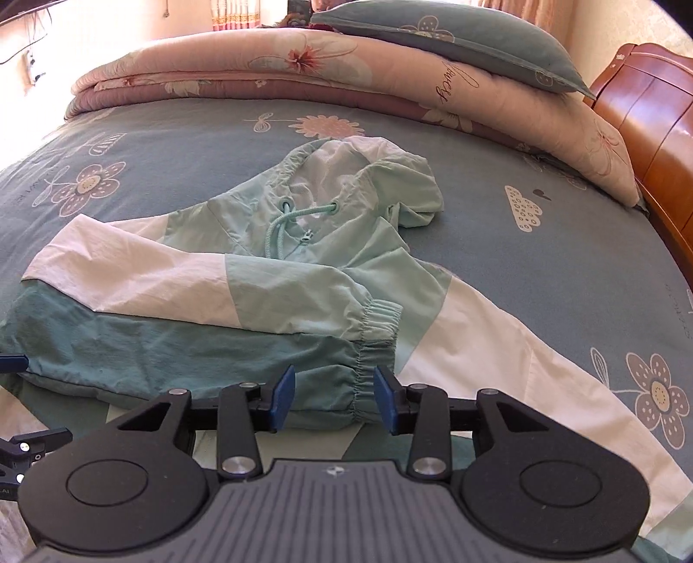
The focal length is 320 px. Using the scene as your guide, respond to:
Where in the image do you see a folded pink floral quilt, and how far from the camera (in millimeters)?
(303, 73), 629 millimeters

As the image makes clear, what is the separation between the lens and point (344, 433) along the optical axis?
21.7cm

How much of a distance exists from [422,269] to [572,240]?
1.099ft

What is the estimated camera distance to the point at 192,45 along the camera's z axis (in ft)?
2.050

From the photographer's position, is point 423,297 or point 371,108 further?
point 371,108

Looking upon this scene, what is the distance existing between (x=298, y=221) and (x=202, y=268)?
0.366 feet

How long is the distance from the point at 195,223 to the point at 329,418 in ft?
0.838

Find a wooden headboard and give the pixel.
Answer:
(649, 113)

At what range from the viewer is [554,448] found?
0.055m

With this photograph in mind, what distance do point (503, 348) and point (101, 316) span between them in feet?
1.244

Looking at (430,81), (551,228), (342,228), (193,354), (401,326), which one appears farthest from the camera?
(430,81)

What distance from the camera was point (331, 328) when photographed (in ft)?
0.786

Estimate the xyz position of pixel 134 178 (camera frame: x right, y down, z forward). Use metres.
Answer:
(-0.334, -0.199, 0.436)

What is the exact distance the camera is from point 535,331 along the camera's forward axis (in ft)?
0.970

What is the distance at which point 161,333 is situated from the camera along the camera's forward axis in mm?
243

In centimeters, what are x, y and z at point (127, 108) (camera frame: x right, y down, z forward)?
(-64.9, -59.2, 72.3)

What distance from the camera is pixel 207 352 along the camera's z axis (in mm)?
240

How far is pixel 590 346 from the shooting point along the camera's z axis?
289 millimetres

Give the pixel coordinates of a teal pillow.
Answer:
(454, 39)

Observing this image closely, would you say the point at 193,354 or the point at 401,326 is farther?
the point at 401,326
